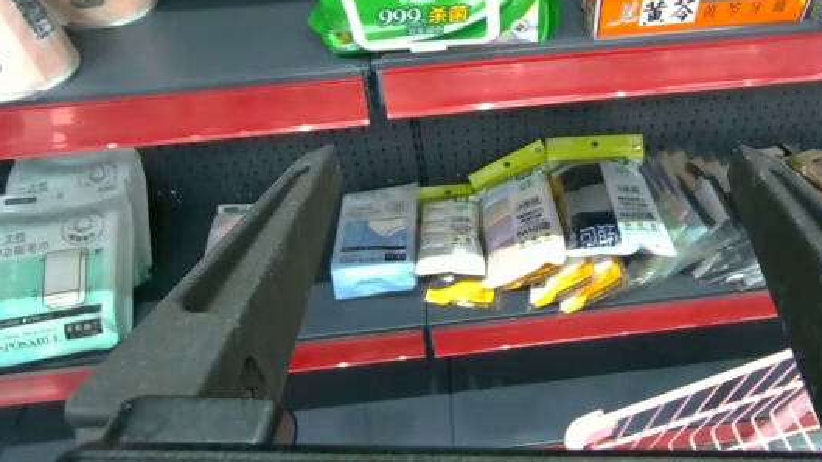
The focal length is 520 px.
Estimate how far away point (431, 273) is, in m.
0.743
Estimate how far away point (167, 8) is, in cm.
51.9
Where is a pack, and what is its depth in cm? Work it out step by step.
Pixel: (64, 241)
Edges: (65, 204), (65, 355)
Apparent size = 355 − 204 = 151 px
True size ≈ 21.0 cm
Distance = focal length × true size ÷ apparent size = 520 × 21.0 ÷ 151 = 72.3 cm
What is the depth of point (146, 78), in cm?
42.4
